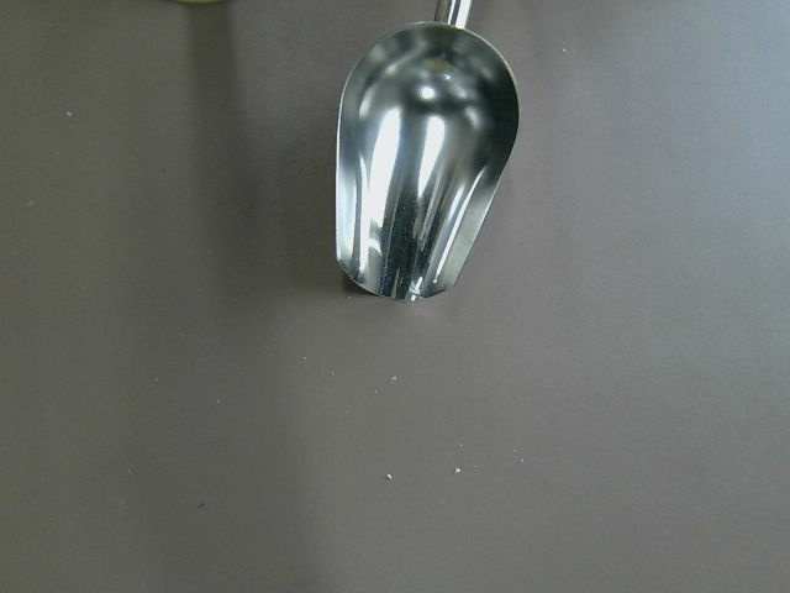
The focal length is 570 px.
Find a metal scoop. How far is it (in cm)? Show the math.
Location: (428, 104)
Edge pixels: (337, 143), (508, 154)
Size in pixels = √((508 - 337)² + (154 - 143)²) = 171 px
Actual size ≈ 9.3 cm
Depth = focal length × actual size / size in pixels = 570 × 9.3 / 171 = 31.0 cm
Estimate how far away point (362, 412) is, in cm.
33.0
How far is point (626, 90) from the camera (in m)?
0.357
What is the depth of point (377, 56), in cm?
30.6
